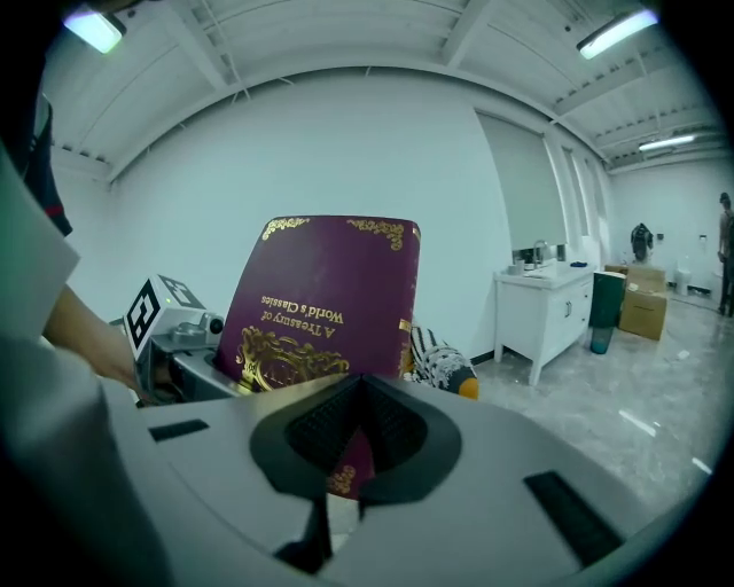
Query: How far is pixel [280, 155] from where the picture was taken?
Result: 98.5 cm.
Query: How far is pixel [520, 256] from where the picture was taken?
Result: 139.5 cm.
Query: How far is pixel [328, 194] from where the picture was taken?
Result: 106.0 cm.
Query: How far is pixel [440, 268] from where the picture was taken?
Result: 118.9 cm.
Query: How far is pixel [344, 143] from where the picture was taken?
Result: 101.3 cm.
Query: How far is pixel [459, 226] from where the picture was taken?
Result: 115.6 cm.
